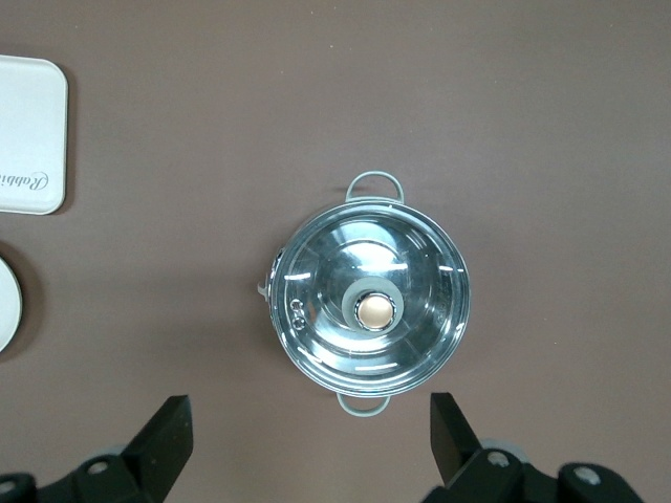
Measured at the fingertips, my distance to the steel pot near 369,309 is 282 mm.
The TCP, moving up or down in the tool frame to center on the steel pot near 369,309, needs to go 34 mm down.
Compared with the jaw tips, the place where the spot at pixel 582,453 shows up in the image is lower.
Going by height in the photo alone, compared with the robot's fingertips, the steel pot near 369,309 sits higher.
